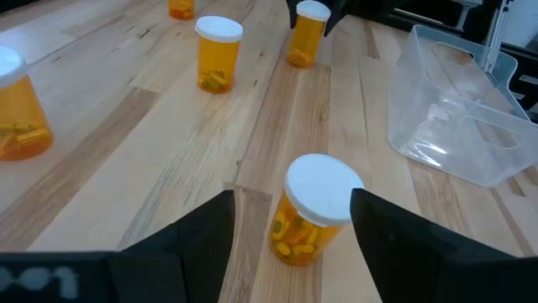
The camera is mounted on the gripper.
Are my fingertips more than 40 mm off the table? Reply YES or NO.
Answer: YES.
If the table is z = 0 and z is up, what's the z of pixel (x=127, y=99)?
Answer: Roughly 0 mm.
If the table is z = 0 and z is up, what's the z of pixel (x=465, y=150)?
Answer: Roughly 39 mm.
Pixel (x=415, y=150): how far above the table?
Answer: Roughly 16 mm.
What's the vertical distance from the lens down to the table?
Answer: Roughly 181 mm.
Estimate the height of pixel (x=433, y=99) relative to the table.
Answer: Roughly 73 mm.
